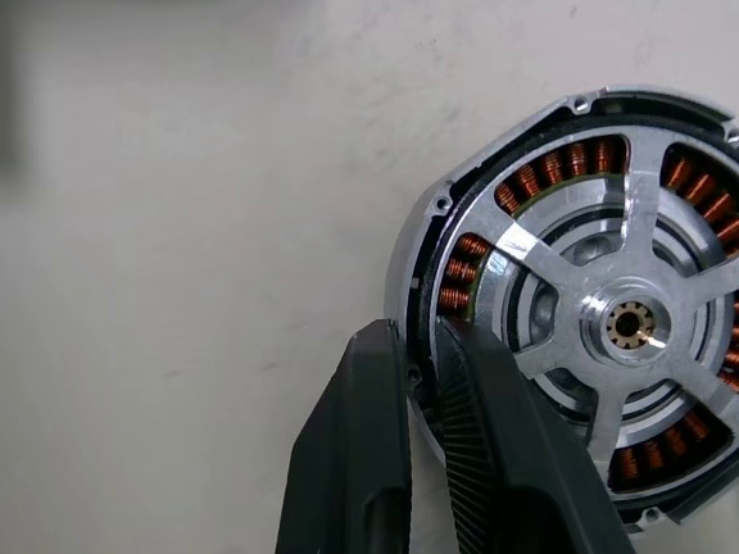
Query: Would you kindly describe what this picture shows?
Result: A gripper's two jaws are at the edge of a round, silver metal motor with spokes and coils of wire, set against a plain, light background.
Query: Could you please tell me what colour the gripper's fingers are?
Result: Black
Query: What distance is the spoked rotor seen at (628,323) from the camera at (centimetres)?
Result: 9.8 centimeters
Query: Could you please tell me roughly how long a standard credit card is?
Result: A standard credit card is about 8.6 centimetres long.
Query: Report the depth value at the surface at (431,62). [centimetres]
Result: 14.4 centimeters
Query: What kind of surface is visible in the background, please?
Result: A plain, pale grey surface
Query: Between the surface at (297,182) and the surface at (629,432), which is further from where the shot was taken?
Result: the surface at (297,182)
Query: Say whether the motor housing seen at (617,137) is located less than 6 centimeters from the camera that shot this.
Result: no
